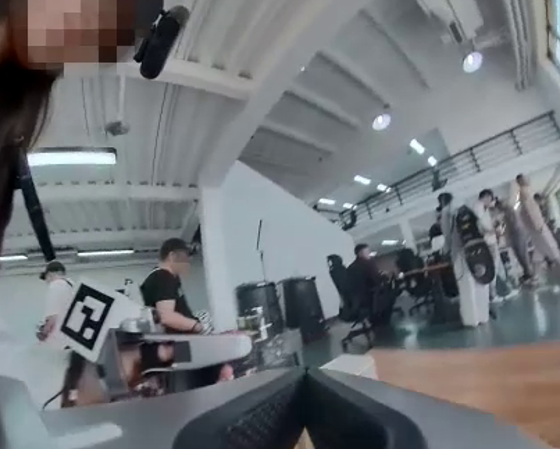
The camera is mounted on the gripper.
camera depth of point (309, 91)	5.061 metres
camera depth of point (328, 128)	6.359 metres
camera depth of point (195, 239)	4.342 metres
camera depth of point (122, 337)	0.144 metres
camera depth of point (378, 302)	2.025 metres
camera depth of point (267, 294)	2.713 metres
